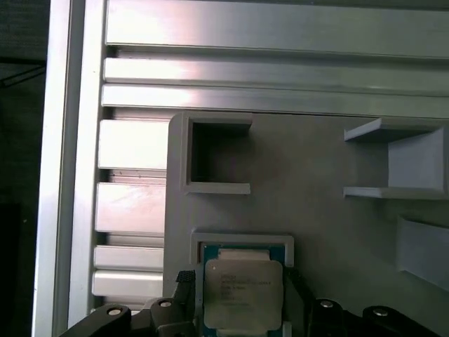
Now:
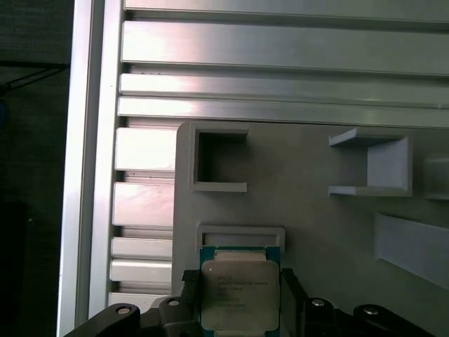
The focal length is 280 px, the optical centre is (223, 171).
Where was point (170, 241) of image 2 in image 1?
[161, 249]
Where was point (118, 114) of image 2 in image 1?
[102, 104]
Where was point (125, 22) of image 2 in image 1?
[110, 0]
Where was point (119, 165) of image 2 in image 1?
[103, 162]
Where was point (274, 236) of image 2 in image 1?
[282, 245]
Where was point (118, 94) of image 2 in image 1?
[102, 81]
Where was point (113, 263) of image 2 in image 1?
[96, 275]
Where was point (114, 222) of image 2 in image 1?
[97, 228]
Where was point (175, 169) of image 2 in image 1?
[167, 167]
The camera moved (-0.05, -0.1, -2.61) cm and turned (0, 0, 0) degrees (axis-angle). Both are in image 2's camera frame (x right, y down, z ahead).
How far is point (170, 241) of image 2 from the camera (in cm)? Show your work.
In image 1: (161, 249)
Lens distortion: small
Without the rotation = (161, 249) rotated by (0, 0, 0) degrees = (161, 249)
Disparity in x = 161 - 170 = -9 px, too small to triangulate
Estimated depth ≈ 20.1 cm
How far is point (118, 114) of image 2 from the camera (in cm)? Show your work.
In image 1: (102, 104)
Lens distortion: small
Without the rotation = (102, 104) rotated by (0, 0, 0) degrees = (102, 104)
Disparity in x = 102 - 118 = -16 px
Pixels from centre = 102 - 223 = -121 px
Depth = (focal length · move right - pixels from centre · move ahead) / disparity = (280 · (-0.05) - (-121) · (-2.61)) / (-16) = (-14 - 315.81) / (-16) = -329.81 / (-16) = 20.6 cm
